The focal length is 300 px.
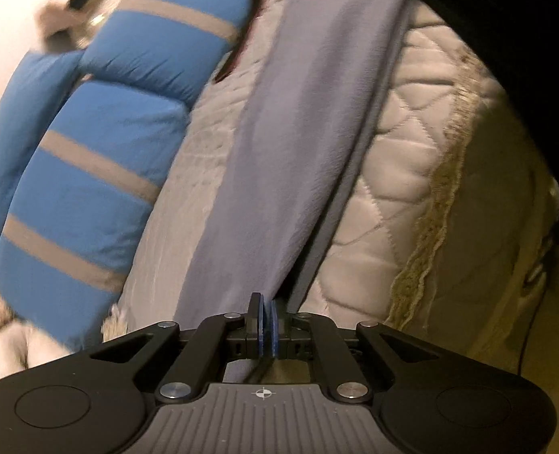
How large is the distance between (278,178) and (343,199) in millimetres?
50

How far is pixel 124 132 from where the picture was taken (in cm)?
52.0

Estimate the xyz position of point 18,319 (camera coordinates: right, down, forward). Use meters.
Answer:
(-0.566, 0.200, 0.440)

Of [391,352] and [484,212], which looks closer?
[391,352]

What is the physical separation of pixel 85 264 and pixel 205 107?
15.01 inches

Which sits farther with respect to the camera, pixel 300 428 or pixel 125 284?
pixel 125 284

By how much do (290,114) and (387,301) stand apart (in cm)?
13.8

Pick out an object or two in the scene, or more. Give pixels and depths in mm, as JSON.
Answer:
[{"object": "quilted bedspread", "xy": [397, 171], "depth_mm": 141}, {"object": "lavender cloth", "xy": [297, 131], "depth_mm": 186}, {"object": "striped blue pillows", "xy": [103, 155], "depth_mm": 509}, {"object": "dark strap", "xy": [236, 58], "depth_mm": 495}]

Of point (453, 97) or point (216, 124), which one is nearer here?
point (453, 97)

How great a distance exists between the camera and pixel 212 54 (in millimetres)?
560

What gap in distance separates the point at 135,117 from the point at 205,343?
58.4 cm

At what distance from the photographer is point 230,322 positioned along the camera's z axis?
0.10 metres

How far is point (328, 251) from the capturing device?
0.512 ft

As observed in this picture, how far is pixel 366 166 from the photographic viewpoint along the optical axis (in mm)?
154

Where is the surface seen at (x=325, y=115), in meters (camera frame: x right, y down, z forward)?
(0.029, -0.068, 0.173)

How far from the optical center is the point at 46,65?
51.1 centimetres

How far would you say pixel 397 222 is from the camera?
0.442 ft

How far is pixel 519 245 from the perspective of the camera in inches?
3.84
